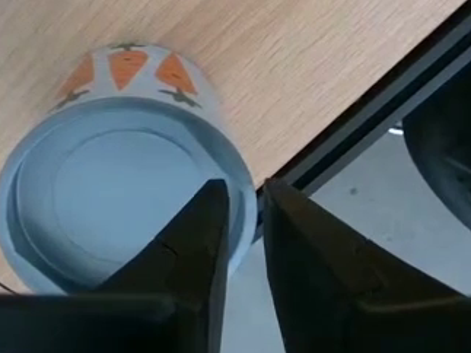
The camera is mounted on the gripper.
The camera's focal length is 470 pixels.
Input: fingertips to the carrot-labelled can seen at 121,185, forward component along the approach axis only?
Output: 14 millimetres
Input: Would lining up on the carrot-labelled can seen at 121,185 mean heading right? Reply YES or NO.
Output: NO
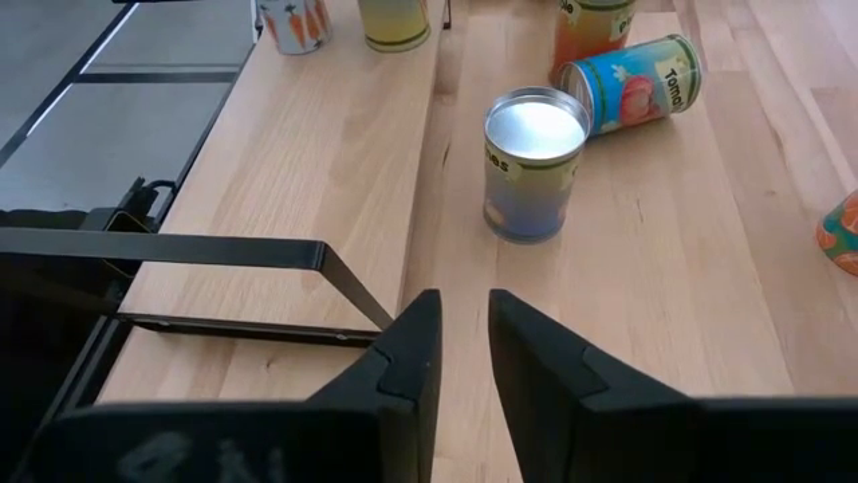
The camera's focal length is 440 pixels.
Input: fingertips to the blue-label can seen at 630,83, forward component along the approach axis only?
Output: 276 millimetres
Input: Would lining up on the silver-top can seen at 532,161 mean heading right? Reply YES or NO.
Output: YES
